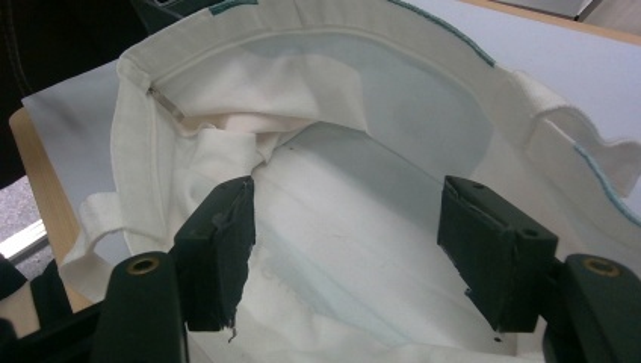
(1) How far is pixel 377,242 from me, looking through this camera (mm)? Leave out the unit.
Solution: 228
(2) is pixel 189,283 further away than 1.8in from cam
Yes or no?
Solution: yes
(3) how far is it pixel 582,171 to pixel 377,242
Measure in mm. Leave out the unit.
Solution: 133
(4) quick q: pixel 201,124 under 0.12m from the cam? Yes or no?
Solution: no
